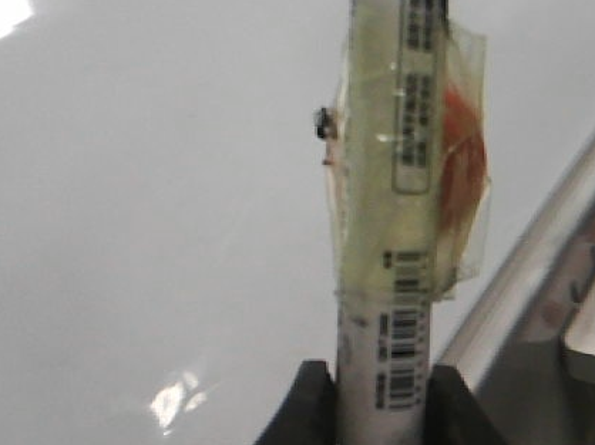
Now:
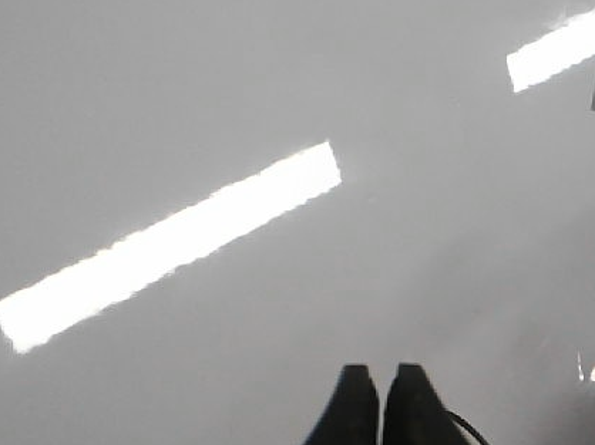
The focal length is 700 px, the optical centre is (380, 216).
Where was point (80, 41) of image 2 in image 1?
out of view
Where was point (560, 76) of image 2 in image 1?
out of view
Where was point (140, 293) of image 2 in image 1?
out of view
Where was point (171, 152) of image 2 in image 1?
out of view
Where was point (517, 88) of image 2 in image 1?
out of view
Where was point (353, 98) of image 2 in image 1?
out of view
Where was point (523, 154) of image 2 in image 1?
out of view
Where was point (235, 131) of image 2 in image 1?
out of view
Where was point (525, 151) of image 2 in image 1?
out of view
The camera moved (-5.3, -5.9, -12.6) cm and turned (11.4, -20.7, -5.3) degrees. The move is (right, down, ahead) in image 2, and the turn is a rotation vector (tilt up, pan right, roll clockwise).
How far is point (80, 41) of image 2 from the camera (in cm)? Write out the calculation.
In image 1: out of view, so can't triangulate
Estimated depth ≈ 43.4 cm
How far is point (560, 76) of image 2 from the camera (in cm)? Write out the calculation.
In image 1: out of view, so can't triangulate
Estimated depth ≈ 52.6 cm
